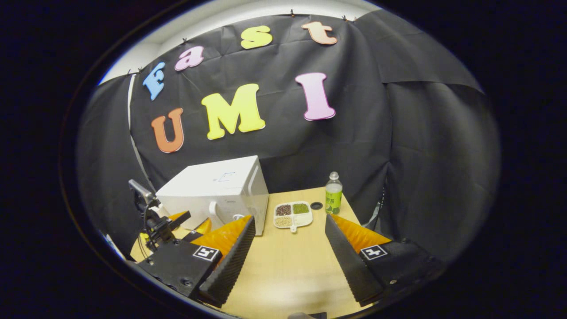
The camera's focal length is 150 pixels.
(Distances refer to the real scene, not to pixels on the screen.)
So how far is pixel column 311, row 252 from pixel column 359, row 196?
Roughly 711 mm.

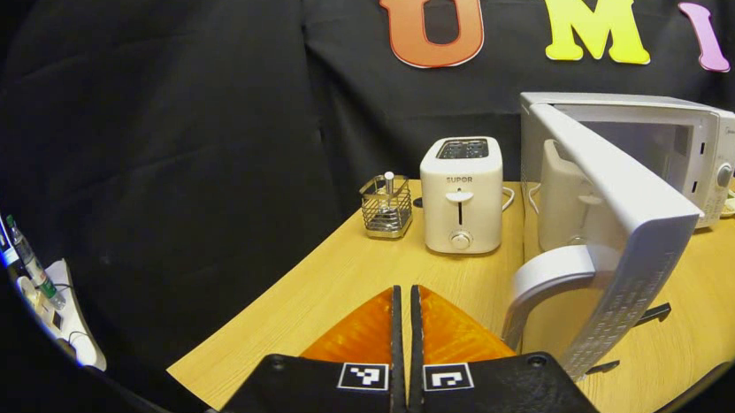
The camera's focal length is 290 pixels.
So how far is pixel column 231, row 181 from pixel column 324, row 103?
Roughly 370 mm.

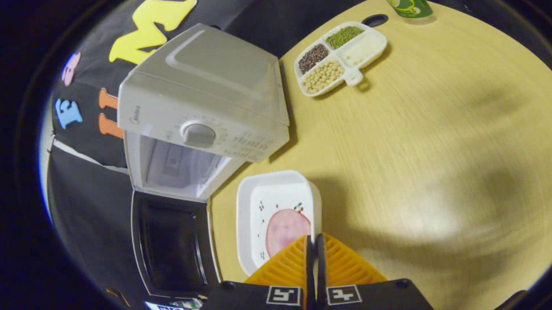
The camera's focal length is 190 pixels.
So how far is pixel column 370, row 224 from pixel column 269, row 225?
Roughly 115 mm.

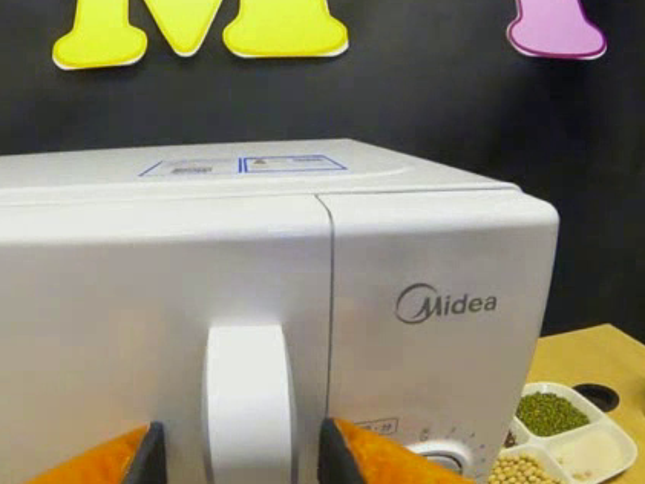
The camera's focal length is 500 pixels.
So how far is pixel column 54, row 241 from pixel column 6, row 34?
Roughly 496 mm.

